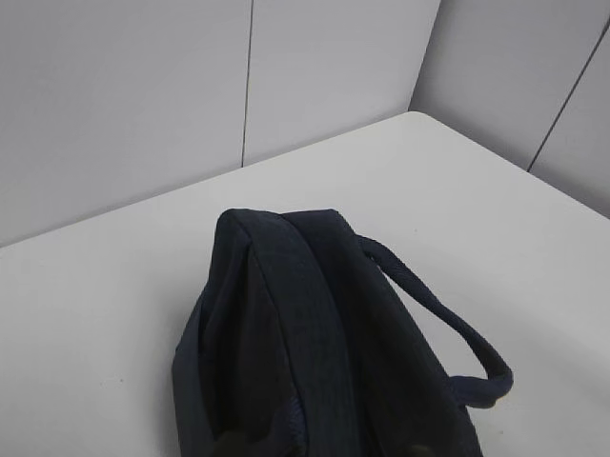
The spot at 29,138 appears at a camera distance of 42.9 cm.
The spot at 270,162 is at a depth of 62.3 cm.
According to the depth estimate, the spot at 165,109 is 50.6 cm from the camera.
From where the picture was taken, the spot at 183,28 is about 46.7 cm away.
